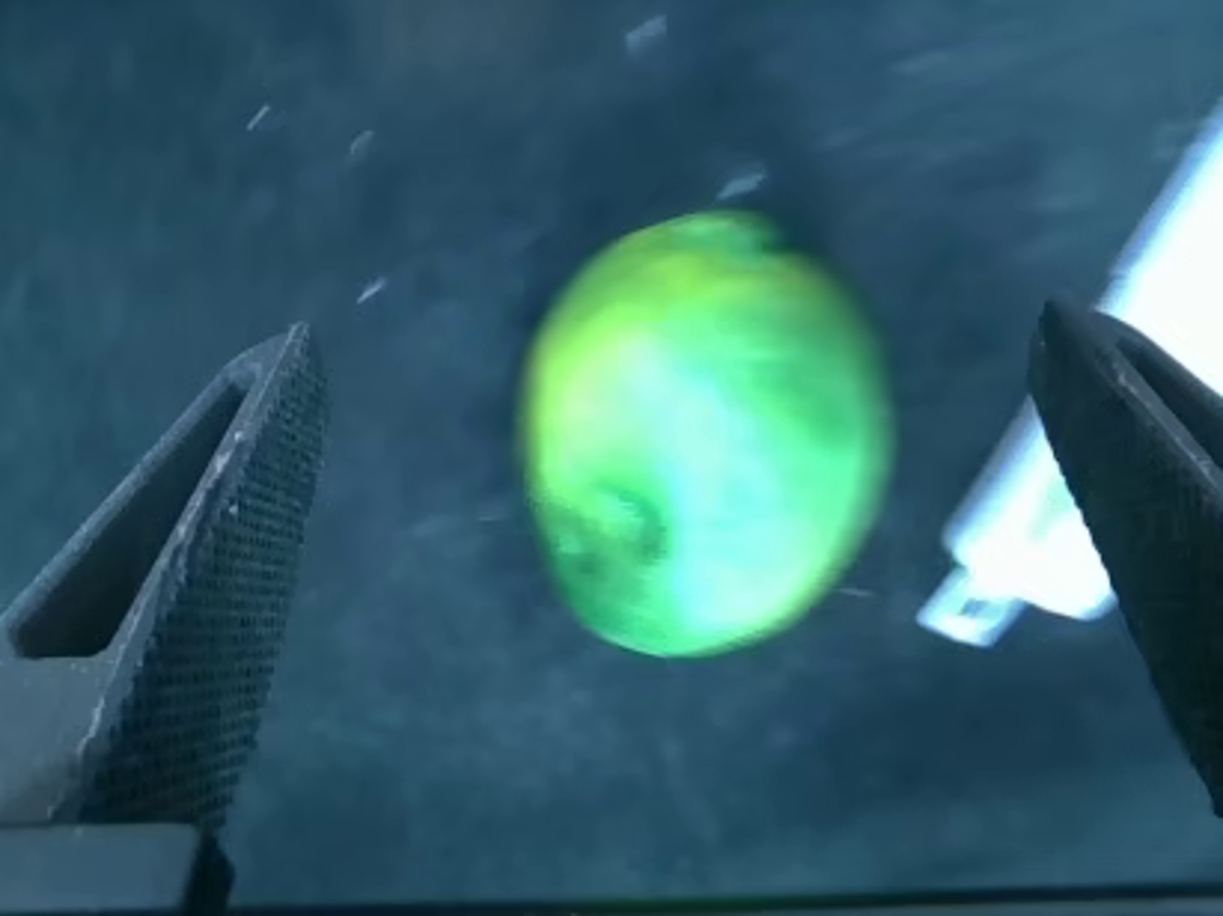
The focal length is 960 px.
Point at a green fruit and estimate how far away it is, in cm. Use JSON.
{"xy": [709, 397], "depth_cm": 14.9}
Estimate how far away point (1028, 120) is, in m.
0.205
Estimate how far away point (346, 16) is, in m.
0.178
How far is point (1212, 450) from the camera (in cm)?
9.1
